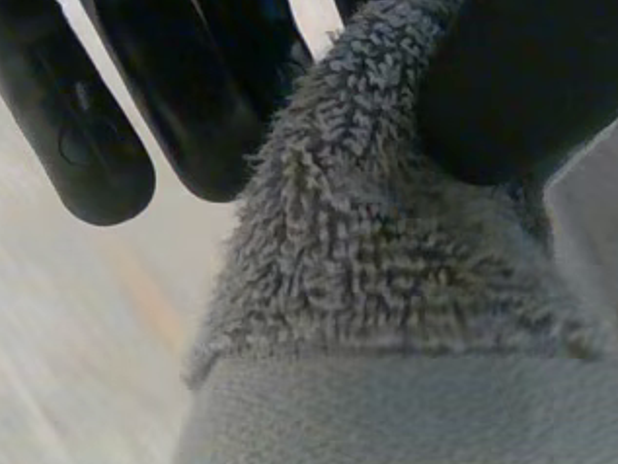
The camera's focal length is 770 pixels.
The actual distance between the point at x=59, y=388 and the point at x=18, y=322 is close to 6.5 centimetres.
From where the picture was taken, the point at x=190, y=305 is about 60.6 centimetres away.
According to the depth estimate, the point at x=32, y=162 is 65.2 centimetres from the camera.
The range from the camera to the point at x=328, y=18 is 66.9 centimetres.
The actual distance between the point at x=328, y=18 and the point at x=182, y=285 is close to 26.6 centimetres.
